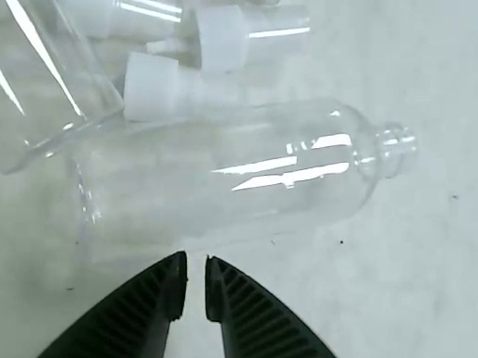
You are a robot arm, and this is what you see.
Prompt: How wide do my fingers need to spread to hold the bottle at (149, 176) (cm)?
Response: The physical width of the bottle at (149, 176) comes out to 5.2 centimeters.

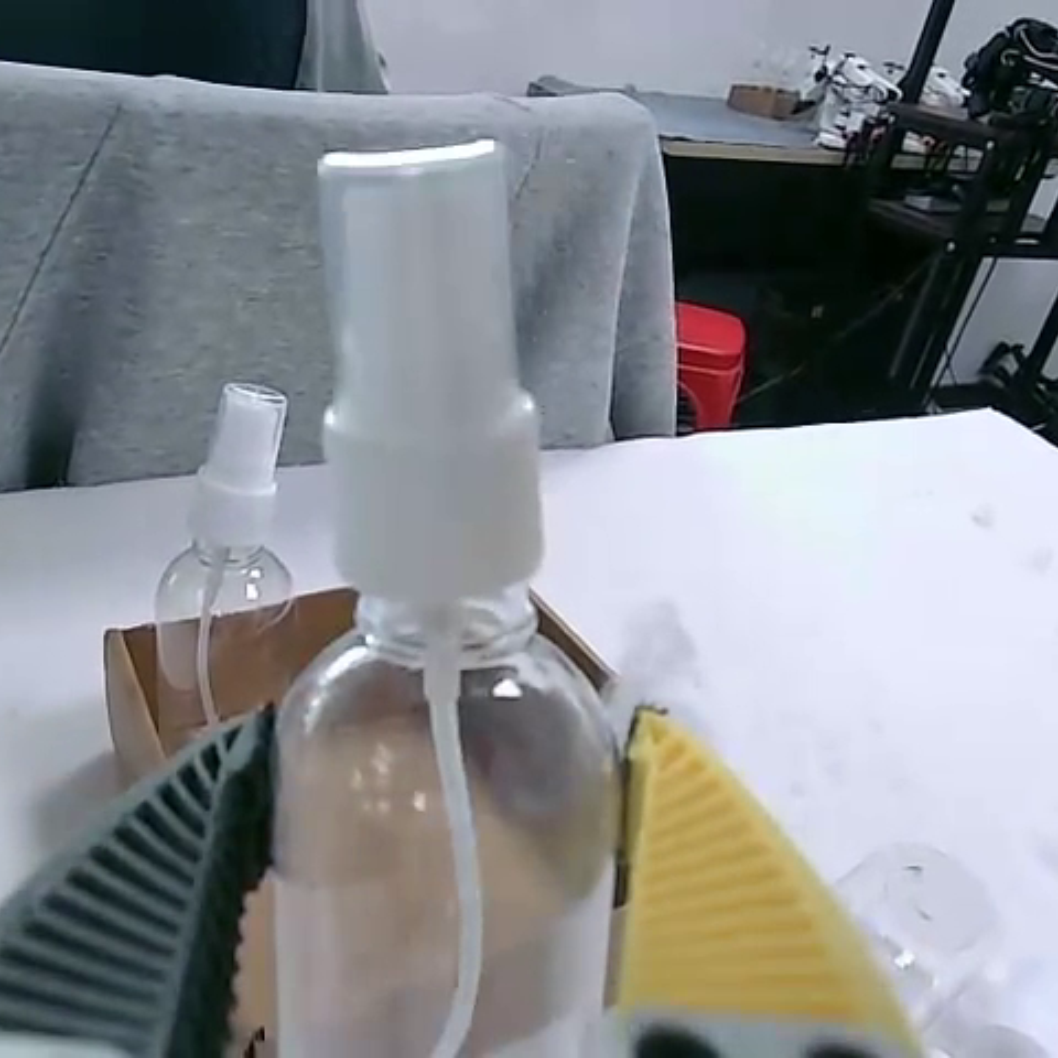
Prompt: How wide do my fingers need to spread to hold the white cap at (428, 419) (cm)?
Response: The physical width of the white cap at (428, 419) comes out to 1.8 centimeters.

